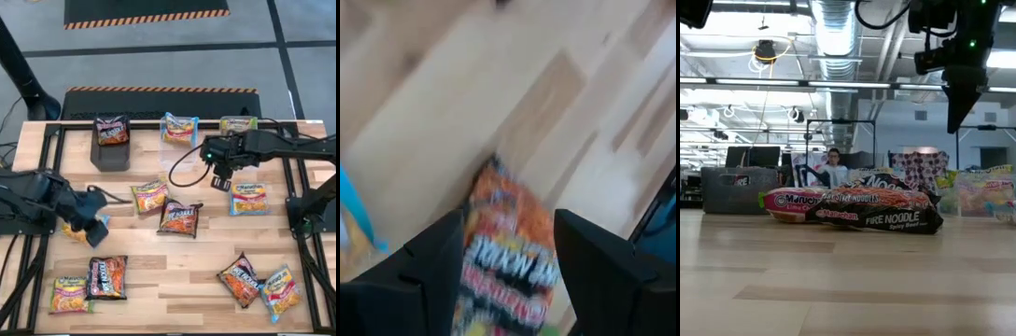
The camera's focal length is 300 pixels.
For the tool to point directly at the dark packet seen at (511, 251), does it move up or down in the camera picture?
down

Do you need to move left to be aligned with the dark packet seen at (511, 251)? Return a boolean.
false

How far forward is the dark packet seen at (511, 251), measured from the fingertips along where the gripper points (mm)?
126

